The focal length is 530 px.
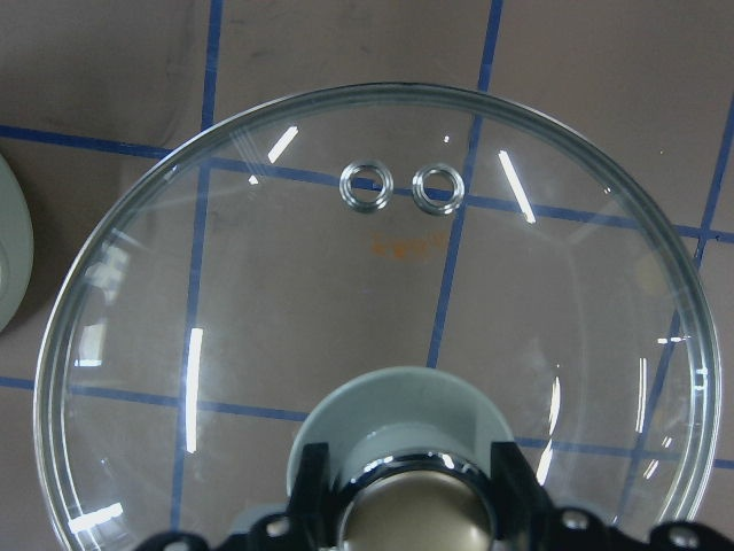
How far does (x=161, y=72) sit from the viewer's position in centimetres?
46.0

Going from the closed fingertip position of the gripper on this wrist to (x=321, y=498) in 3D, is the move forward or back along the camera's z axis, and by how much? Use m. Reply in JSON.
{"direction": "back", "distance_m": 0.025}

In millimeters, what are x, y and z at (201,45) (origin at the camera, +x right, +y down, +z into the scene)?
(-149, -195, 456)

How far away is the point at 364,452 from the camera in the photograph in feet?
0.487

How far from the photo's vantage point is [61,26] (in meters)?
0.449

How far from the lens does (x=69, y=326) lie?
7.33 inches

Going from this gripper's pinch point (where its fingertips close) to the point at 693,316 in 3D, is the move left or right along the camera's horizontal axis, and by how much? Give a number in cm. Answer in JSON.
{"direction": "right", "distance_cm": 11.0}

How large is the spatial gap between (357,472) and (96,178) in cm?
43.8

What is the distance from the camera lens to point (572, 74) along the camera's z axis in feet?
1.551

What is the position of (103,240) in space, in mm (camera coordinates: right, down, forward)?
(-100, -12, 195)

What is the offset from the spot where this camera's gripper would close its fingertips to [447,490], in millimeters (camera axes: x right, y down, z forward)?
(8, -5, -25)

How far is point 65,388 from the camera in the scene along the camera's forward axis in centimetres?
19.1

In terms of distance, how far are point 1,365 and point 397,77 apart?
465 millimetres

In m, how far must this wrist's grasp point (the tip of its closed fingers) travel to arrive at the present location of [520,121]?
0.131

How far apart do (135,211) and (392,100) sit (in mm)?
104

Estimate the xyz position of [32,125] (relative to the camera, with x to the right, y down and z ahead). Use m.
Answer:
(-0.301, -0.129, 0.465)

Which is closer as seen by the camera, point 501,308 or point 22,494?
point 501,308

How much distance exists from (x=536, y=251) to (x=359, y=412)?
12.78 inches

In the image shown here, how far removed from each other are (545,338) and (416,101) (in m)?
0.309

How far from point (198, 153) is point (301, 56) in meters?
0.298

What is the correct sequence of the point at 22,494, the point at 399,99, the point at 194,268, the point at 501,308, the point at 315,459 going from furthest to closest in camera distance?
the point at 22,494, the point at 501,308, the point at 194,268, the point at 399,99, the point at 315,459

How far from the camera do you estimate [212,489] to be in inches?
18.85

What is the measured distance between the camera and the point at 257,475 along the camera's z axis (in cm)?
48.8

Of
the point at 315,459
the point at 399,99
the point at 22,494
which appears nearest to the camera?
the point at 315,459

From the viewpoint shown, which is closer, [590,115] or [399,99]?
[399,99]

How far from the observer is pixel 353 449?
6.09 inches

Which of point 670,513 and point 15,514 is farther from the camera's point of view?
point 15,514
